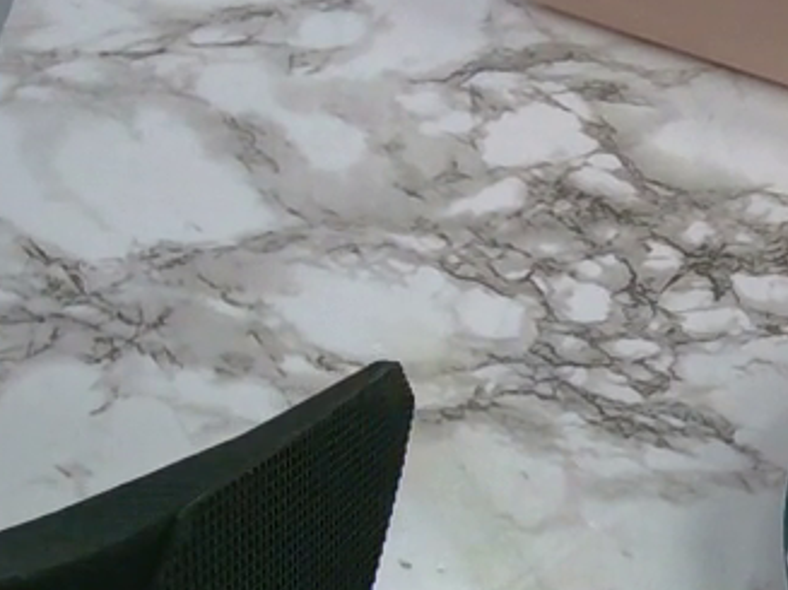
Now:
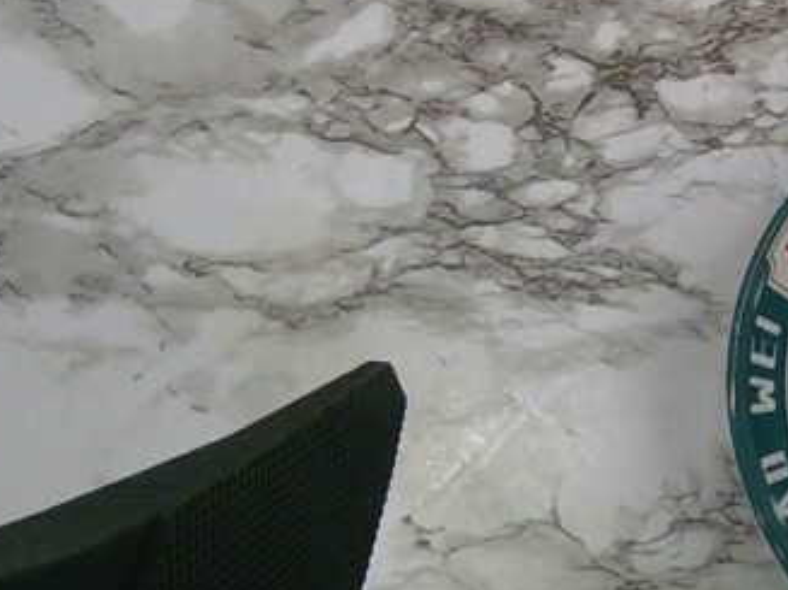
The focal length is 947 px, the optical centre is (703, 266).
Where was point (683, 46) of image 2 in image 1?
[757, 249]
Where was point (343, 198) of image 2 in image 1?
[462, 326]
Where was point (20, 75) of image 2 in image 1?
[214, 186]
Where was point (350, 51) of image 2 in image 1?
[486, 210]
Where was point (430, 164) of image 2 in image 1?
[538, 310]
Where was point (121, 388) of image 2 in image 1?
hidden
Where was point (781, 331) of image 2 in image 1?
out of view
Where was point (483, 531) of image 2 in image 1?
out of view
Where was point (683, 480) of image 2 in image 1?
out of view
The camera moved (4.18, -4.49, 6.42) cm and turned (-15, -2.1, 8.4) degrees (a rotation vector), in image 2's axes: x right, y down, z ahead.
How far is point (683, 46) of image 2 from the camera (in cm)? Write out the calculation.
Same point in image 1: (757, 249)
Lens distortion: small
Corrected for the turn = (757, 249) rotated by (15, 2.1, -8.4) degrees = (773, -16)
Parallax in x = 773 - 683 = 90 px
Pixels from centre = 773 - 703 = 70 px
Depth = (focal length · move right - pixels from centre · move ahead) / parallax = (947 · 4.18 - 70 · 6.42) / 90 = (3958.46 - 449.4) / 90 = 3509.06 / 90 = 39.0 cm
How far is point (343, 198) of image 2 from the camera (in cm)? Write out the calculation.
Same point in image 1: (462, 326)
Lens distortion: small
Corrected for the turn = (462, 326) rotated by (15, 2.1, -8.4) degrees = (489, 110)
Parallax in x = 489 - 343 = 146 px
Pixels from centre = 489 - 703 = -214 px
Depth = (focal length · move right - pixels from centre · move ahead) / parallax = (947 · 4.18 - (-214) · 6.42) / 146 = (3958.46 - (-1373.88)) / 146 = 5332.34 / 146 = 36.5 cm
